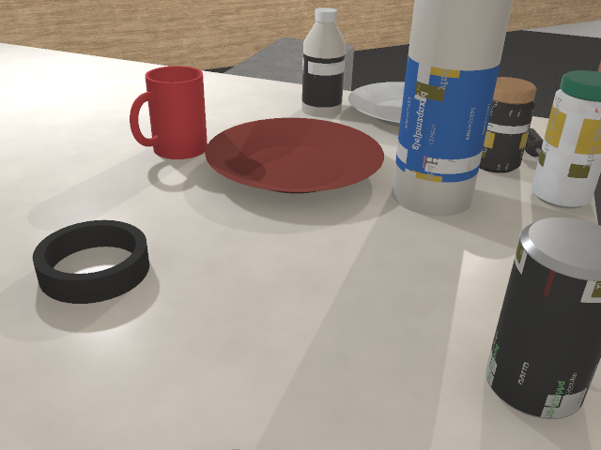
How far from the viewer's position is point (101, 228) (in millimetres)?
545

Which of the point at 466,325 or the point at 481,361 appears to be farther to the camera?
the point at 466,325

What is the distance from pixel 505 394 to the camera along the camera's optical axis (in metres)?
0.396

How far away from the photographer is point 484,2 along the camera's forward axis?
0.509 m

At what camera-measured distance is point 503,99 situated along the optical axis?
2.182 ft

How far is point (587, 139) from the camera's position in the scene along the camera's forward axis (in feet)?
1.944

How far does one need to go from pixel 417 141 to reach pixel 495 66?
0.327ft

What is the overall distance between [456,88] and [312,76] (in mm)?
321

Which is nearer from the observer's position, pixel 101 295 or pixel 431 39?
pixel 101 295

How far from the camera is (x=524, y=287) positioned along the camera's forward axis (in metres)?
0.358

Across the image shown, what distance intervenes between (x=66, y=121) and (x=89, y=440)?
0.564 meters

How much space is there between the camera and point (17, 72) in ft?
3.285

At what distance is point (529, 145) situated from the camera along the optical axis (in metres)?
0.747

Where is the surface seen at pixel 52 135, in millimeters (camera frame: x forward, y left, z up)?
(777, 327, 118)

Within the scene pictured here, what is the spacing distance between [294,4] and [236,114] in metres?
2.993

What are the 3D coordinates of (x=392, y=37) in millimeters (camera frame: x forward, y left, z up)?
(4070, -639, 1293)

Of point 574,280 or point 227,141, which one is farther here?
point 227,141

